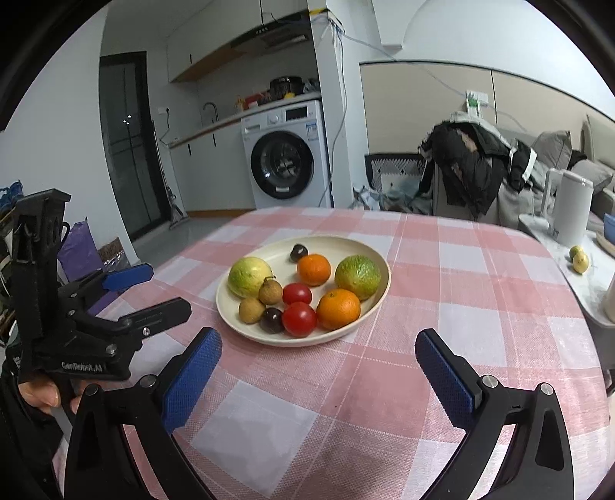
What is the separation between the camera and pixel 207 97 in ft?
6.385

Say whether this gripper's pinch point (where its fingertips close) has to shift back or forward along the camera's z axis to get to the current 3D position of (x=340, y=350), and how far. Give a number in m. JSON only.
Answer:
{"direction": "forward", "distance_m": 0.071}

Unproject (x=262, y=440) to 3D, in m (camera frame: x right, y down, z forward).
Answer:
(-0.040, 0.124, 0.132)

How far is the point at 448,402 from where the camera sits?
69mm

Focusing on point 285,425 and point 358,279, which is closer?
point 285,425

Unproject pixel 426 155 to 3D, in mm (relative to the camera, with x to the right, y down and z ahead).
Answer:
(541, -561, 1000)

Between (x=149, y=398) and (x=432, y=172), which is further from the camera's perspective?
(x=432, y=172)

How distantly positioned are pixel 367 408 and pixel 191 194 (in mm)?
2626

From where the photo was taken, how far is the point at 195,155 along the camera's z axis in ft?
6.121

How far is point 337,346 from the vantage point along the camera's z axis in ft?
0.671

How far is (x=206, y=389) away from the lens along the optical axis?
0.563 ft

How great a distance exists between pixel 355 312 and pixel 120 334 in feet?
0.588

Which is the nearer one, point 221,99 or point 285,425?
point 285,425

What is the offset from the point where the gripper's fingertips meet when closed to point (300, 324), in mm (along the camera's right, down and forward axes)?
(-16, 13, 72)

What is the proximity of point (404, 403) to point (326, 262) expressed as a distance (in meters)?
0.176

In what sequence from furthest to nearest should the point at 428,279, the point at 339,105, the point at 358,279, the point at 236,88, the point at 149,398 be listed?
the point at 236,88 > the point at 339,105 > the point at 428,279 > the point at 358,279 > the point at 149,398

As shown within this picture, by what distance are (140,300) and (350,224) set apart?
396mm

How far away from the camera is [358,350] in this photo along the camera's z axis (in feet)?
0.648

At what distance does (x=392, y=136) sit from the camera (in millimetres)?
1546

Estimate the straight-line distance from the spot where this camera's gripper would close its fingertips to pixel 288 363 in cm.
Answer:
8.4

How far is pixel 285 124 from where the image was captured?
127.9 cm

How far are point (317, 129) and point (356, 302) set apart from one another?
1.326m

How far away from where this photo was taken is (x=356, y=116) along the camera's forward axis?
134.0 cm

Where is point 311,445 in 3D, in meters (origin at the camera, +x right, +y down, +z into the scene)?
(-0.004, 0.122, 0.128)

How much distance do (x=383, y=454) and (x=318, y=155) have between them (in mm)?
1446

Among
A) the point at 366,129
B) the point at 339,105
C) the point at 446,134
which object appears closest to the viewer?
the point at 446,134

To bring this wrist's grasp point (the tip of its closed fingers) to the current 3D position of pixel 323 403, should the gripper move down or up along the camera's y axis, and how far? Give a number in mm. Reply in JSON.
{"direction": "down", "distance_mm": 66}
